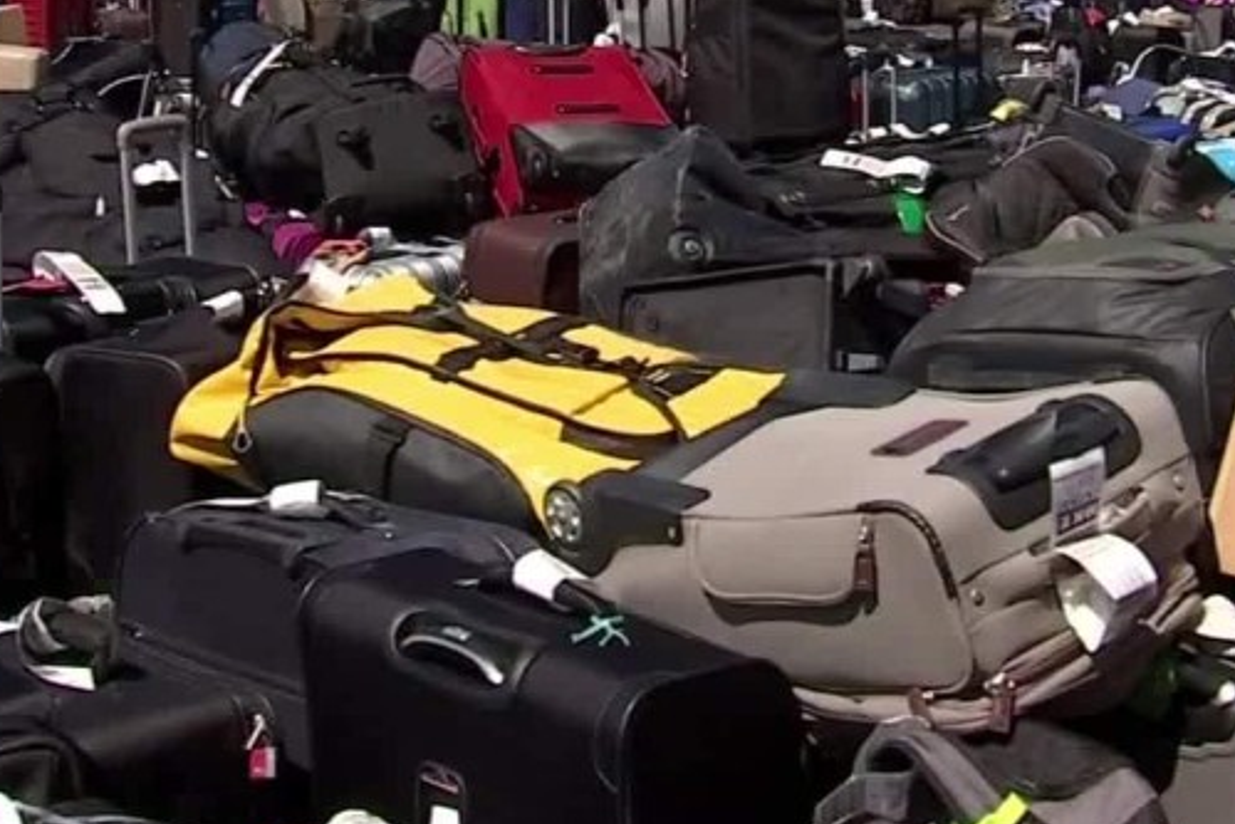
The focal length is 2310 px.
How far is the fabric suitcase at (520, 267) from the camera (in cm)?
573.8
